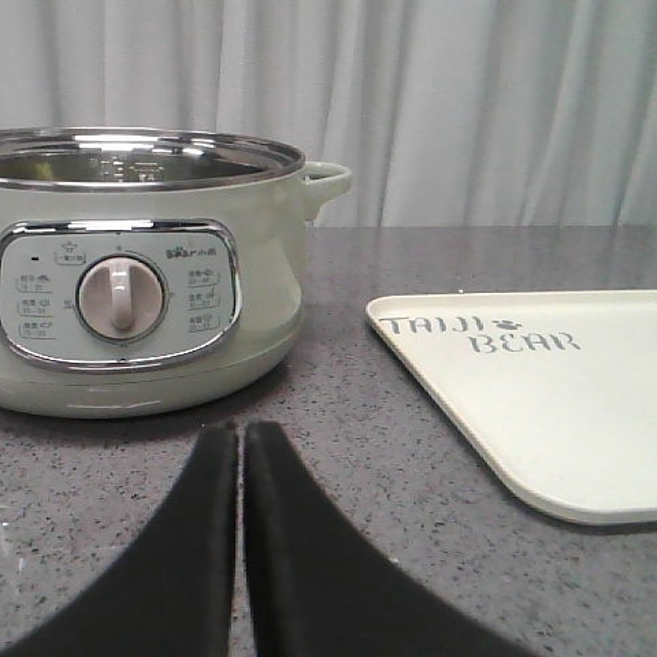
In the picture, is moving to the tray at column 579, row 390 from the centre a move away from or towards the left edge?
away from

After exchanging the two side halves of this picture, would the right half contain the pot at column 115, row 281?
yes

